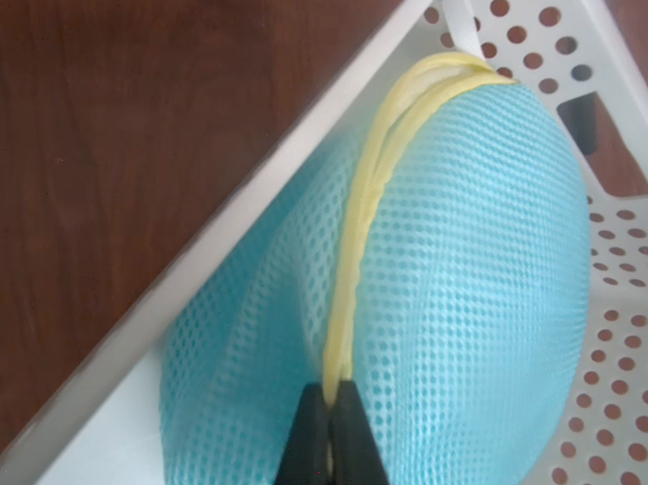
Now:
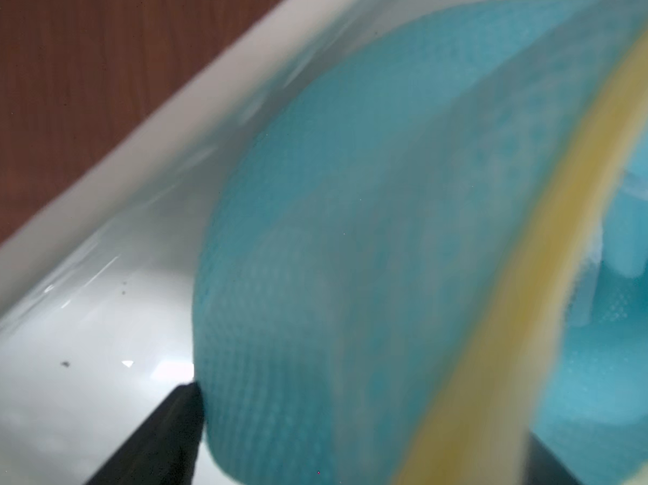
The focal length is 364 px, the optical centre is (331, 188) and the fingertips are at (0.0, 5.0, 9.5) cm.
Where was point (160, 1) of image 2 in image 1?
[42, 201]
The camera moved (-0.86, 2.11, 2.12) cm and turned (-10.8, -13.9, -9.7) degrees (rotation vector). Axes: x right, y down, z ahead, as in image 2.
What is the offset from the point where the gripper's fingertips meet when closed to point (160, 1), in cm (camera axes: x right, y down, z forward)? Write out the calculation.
Same point in image 1: (42, 201)
Lens distortion: small, but non-square pixels can throw off triangulation
Depth by eye ≈ 12.1 cm
Right of the camera ≈ -5.7 cm
Down from the camera ≈ -5.9 cm
Offset = (right, down, depth) - fingertips = (-5.7, -5.9, 12.1) - (0.0, 5.0, 9.5) = (-5.7, -10.9, 2.6) cm
Would the fingertips close on that exact spot? no
